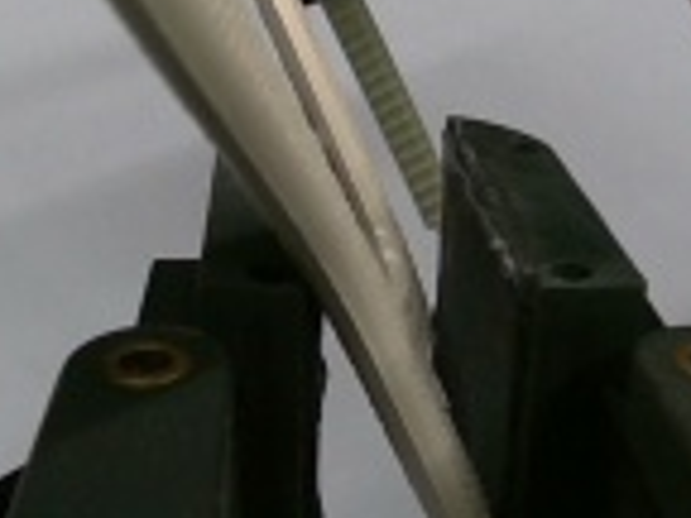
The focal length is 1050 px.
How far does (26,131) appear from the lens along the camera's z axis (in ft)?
0.870

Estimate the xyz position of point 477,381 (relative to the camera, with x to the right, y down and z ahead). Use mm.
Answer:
(11, 10, 87)

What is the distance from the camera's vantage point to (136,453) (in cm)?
6.5

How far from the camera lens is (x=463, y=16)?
0.367m

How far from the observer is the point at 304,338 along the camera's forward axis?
3.20 inches

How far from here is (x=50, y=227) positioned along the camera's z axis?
246mm

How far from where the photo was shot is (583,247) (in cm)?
8.3

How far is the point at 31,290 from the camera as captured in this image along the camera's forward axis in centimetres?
23.2

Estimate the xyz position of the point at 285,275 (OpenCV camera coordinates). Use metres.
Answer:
(-0.005, 0.001, 0.083)

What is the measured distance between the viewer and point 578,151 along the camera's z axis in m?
0.330

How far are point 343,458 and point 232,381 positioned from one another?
6.21 inches

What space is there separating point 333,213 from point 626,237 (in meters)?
0.243

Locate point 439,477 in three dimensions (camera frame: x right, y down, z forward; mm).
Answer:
(8, 18, 86)

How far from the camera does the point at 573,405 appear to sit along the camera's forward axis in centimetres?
8.0
